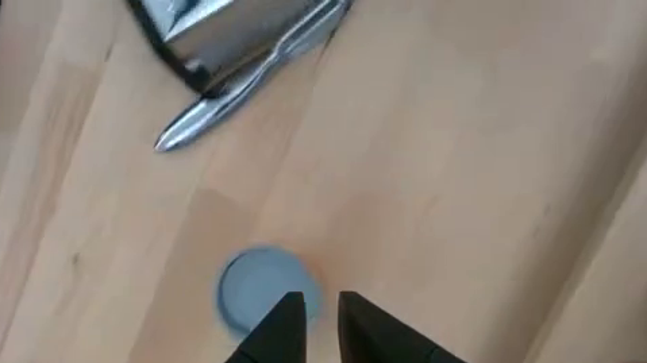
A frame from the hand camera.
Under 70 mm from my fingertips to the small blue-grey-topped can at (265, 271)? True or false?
False
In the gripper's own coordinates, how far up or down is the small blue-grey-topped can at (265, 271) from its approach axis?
Down: 54 mm
